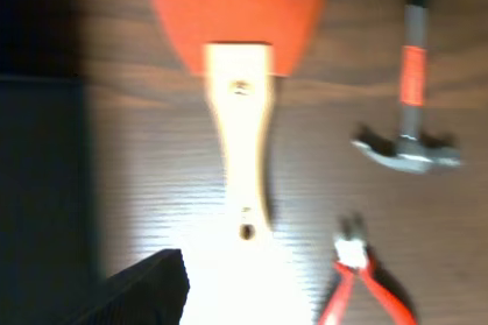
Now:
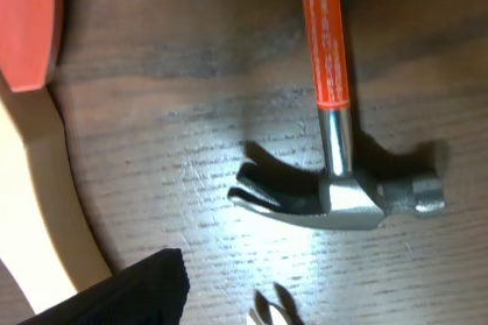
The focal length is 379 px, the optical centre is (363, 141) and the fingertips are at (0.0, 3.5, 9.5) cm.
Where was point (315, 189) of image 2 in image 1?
[392, 146]
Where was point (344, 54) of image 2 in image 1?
[424, 82]
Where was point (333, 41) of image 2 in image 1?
[420, 76]
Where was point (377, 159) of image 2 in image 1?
[425, 137]
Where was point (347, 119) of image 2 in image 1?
[419, 112]
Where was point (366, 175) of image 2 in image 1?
[423, 142]
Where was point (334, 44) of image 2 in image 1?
[421, 77]
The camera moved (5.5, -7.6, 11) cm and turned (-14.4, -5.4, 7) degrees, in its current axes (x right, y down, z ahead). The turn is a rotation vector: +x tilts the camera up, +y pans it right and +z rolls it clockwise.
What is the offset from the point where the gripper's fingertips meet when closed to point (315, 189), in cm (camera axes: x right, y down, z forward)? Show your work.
In image 1: (392, 146)
Lens distortion: small
With the camera's turn undone = (392, 146) rotated by (14.4, 5.4, -7) degrees = (424, 43)
Disparity in y = 43 - 189 = -146 px
Pixels from centre = 43 - 141 = -98 px
Depth = (focal length * move down - pixels from centre * move ahead) / disparity = (379 * (-7.6) - (-98) * 11) / (-146) = (-2880.4 - (-1078)) / (-146) = -1802.4 / (-146) = 12.3 cm
Right of the camera = (x - centre x) * depth / focal length = (315 - 363) * 12.3 / 379 = -1.6 cm
Down from the camera = (y - centre y) * depth / focal length = (189 - 141) * 12.3 / 379 = 1.6 cm
Offset = (right, down, depth) - fingertips = (-1.6, 1.6, 12.3) - (0.0, 3.5, 9.5) = (-1.6, -1.9, 2.8) cm
Would the fingertips close on that exact spot? no
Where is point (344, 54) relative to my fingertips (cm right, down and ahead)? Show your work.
In image 1: (424, 82)
Lens distortion: small
With the camera's turn undone = (424, 82) rotated by (14.4, 5.4, -7) degrees = (453, -34)
Disparity in x = 453 - 344 = 109 px
Pixels from centre = 453 - 363 = 90 px
Depth = (focal length * move right - pixels from centre * move ahead) / disparity = (379 * 5.5 - 90 * 11) / 109 = (2084.5 - 990) / 109 = 1094.5 / 109 = 10.0 cm
Right of the camera = (x - centre x) * depth / focal length = (344 - 363) * 10.0 / 379 = -0.5 cm
Down from the camera = (y - centre y) * depth / focal length = (54 - 141) * 10.0 / 379 = -2.3 cm
Offset = (right, down, depth) - fingertips = (-0.5, -2.3, 10.0) - (0.0, 3.5, 9.5) = (-0.5, -5.8, 0.5) cm
Would the fingertips close on that exact spot? no
